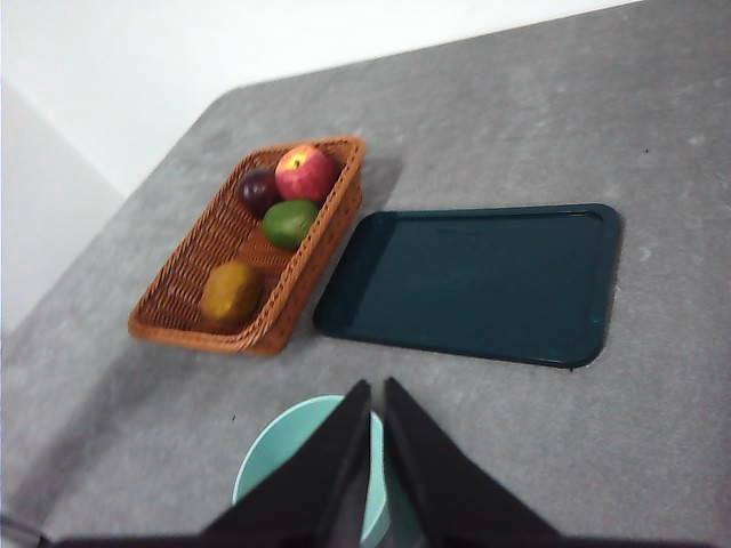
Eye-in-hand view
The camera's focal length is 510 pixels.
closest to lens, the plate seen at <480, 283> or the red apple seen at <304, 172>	the plate
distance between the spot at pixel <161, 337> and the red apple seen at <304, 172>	8.9in
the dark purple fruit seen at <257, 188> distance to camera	23.7in
